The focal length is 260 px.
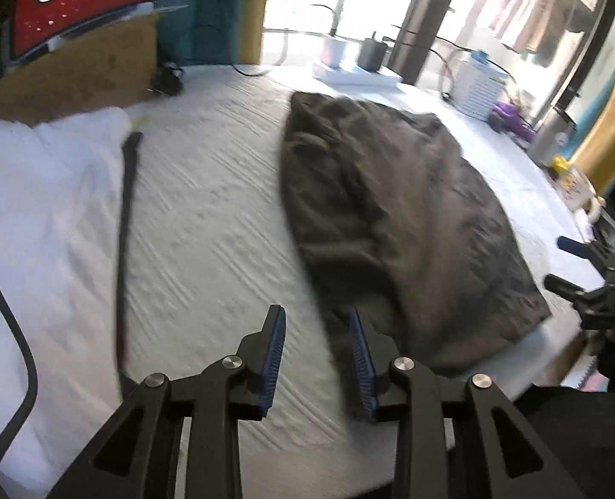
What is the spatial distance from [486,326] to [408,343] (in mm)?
86

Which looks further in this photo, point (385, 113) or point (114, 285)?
point (385, 113)

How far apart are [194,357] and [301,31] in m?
2.090

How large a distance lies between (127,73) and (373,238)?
0.362 metres

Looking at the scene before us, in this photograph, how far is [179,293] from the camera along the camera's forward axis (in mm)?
158

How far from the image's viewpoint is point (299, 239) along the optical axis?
19.8 cm

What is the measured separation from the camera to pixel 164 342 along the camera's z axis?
138 millimetres

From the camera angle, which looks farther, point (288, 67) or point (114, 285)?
point (288, 67)

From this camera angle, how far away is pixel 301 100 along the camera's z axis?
0.862 ft

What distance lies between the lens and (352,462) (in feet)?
0.391

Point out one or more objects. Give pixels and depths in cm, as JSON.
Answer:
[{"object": "black strap", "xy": [127, 230], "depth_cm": 17.2}]

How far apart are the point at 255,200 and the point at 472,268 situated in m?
0.185

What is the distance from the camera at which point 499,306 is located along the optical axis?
186mm

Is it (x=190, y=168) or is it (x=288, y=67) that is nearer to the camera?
(x=190, y=168)

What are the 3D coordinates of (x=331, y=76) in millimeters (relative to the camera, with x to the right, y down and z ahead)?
(39, -298, 377)

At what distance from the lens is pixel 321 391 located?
0.472 ft

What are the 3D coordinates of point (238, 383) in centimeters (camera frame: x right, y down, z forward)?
(-2.2, 4.2, 7.2)

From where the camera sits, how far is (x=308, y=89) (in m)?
0.357
